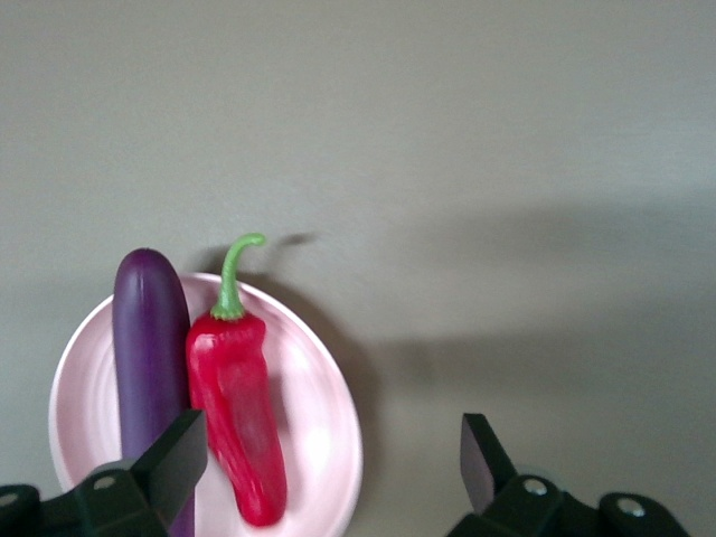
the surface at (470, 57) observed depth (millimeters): 240
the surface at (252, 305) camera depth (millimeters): 255
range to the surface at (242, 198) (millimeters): 268
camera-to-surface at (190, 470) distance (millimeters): 136
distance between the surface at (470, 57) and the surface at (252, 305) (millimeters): 188
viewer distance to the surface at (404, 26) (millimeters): 244
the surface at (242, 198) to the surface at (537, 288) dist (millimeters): 183
